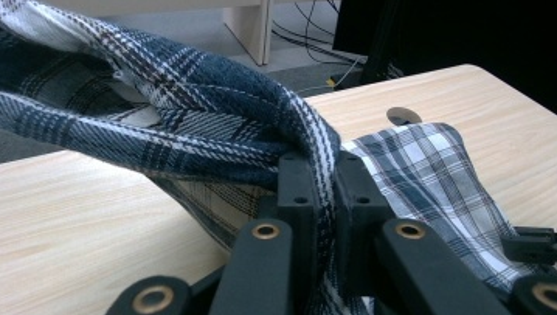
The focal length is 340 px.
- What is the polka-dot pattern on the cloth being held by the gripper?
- The cloth isn't polka-dotted; it has a plaid pattern.
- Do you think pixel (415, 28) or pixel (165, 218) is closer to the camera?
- pixel (165, 218)
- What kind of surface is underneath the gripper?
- It is a light wood-look tabletop.
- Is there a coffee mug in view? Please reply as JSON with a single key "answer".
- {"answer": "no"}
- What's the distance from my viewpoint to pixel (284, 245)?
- 6.6 cm
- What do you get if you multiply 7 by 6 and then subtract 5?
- Thirty-seven
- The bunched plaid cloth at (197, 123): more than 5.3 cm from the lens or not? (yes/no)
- yes
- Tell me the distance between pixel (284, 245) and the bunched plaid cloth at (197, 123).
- 6.5 cm
